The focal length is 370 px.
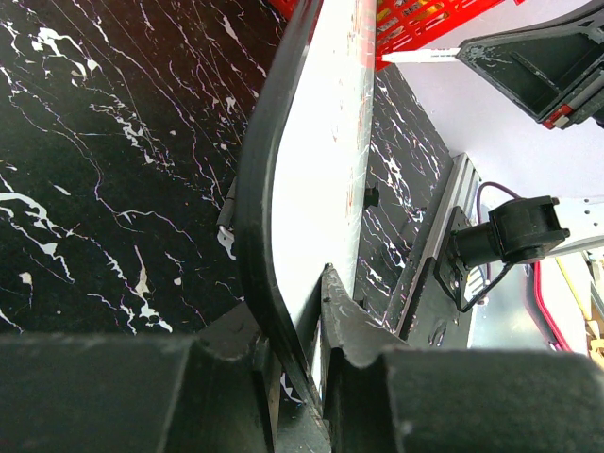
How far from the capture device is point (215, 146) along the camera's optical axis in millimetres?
333

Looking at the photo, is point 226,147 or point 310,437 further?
point 226,147

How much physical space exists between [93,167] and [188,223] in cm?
7.6

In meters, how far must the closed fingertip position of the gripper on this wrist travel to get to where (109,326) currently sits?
0.148

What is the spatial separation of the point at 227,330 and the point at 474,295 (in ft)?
1.882

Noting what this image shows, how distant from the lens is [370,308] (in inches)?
16.23

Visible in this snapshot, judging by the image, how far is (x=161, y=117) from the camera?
11.96 inches

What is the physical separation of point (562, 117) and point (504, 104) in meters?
0.495

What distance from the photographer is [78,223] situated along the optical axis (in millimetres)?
235

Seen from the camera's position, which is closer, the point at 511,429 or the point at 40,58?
the point at 511,429

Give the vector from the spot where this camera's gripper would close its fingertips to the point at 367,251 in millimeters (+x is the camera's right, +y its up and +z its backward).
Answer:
(79, -7, -294)

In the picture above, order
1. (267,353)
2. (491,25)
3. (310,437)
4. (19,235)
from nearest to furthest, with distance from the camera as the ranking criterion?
(267,353), (19,235), (310,437), (491,25)

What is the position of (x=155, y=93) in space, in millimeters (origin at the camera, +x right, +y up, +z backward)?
(-124, 114, -306)

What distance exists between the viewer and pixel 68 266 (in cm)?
22.3

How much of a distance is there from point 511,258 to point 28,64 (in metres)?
0.578

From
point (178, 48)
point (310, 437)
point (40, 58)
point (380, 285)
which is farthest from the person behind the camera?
point (380, 285)

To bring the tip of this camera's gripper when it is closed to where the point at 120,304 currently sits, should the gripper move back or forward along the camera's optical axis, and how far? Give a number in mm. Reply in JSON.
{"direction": "forward", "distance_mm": 87}

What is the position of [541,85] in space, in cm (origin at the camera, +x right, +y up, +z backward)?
(18.5, 11.2, -28.2)

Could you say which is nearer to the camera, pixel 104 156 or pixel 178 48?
pixel 104 156

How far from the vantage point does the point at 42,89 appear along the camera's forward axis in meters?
0.246

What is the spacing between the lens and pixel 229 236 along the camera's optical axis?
0.312 metres

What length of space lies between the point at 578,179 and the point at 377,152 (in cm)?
49.9

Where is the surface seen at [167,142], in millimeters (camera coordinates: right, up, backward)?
(-111, 72, -300)

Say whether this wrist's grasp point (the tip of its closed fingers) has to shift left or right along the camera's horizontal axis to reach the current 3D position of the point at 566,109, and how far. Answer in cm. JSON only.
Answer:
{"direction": "right", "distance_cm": 20.3}

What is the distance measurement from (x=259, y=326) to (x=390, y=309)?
1.240 ft

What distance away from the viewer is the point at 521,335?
2.284 feet

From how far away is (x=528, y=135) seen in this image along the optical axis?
0.728m
